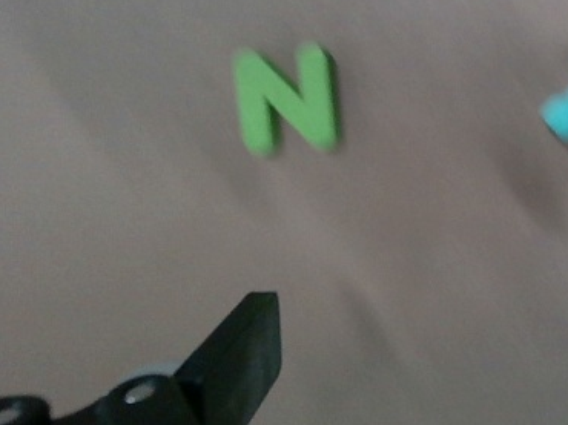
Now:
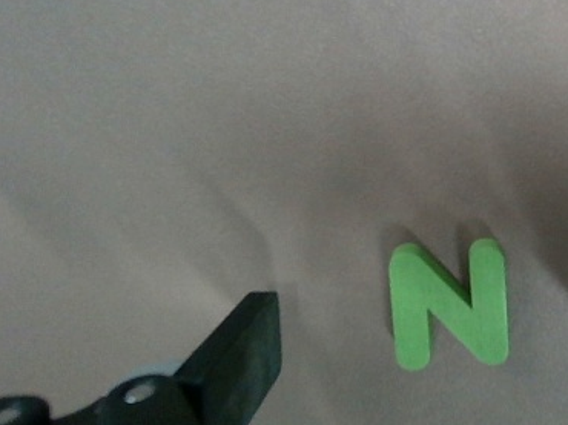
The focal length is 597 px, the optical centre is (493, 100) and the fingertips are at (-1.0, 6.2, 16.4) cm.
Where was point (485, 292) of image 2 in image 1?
[312, 87]
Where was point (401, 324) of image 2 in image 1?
[244, 110]
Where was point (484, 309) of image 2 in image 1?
[312, 101]
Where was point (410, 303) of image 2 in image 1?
[250, 92]
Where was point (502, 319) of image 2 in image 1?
[328, 110]
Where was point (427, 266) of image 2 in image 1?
[264, 63]
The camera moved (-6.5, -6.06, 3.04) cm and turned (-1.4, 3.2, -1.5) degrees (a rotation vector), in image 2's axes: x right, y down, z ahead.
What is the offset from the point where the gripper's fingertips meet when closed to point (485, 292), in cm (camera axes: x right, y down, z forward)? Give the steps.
Same point in image 1: (312, 87)
Lens distortion: small
Without the rotation = (312, 87) rotated by (1.4, -3.2, 1.5) degrees = (275, 67)
Parallax in y = 67 − 292 = -225 px
Pixels from centre = 67 − 100 = -33 px
Depth = (focal length × move down − pixels from centre × move ahead) / parallax = (597 × (-6.06) − (-33) × 3.04) / (-225) = (-3617.82 − (-100.32)) / (-225) = -3517.5 / (-225) = 15.6 cm
Right of the camera = (x − centre x) × depth / focal length = (485 − 493) × 15.6 / 597 = -0.2 cm
Down from the camera = (y − centre y) × depth / focal length = (292 − 100) × 15.6 / 597 = 5.0 cm
Offset = (right, down, depth) − fingertips = (-0.2, 5.0, 15.6) − (-1.0, 6.2, 16.4) = (0.8, -1.2, -0.8) cm
Between the fingers? maybe
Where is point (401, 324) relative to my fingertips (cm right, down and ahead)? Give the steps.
Same point in image 1: (244, 110)
Lens distortion: small
Without the rotation = (244, 110) rotated by (1.4, -3.2, 1.5) degrees = (204, 88)
Parallax in y = 88 − 324 = -236 px
Pixels from centre = 88 − 100 = -12 px
Depth = (focal length × move down − pixels from centre × move ahead) / parallax = (597 × (-6.06) − (-12) × 3.04) / (-236) = (-3617.82 − (-36.48)) / (-236) = -3581.34 / (-236) = 15.2 cm
Right of the camera = (x − centre x) × depth / focal length = (401 − 493) × 15.2 / 597 = -2.3 cm
Down from the camera = (y − centre y) × depth / focal length = (324 − 100) × 15.2 / 597 = 5.7 cm
Offset = (right, down, depth) − fingertips = (-2.3, 5.7, 15.2) − (-1.0, 6.2, 16.4) = (-1.3, -0.5, -1.2) cm
Between the fingers? yes
